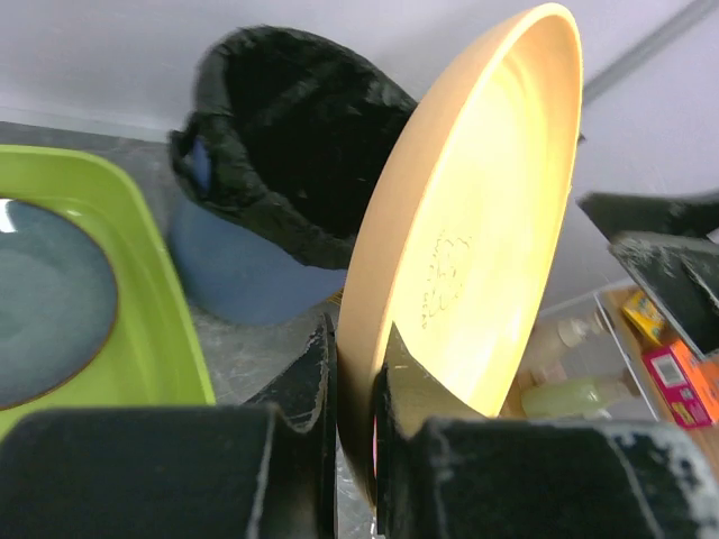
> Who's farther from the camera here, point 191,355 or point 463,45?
point 463,45
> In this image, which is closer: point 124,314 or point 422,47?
point 124,314
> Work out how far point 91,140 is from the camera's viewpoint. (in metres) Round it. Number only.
0.55
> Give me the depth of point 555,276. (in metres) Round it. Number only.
0.93
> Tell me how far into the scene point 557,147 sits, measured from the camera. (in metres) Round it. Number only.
0.22
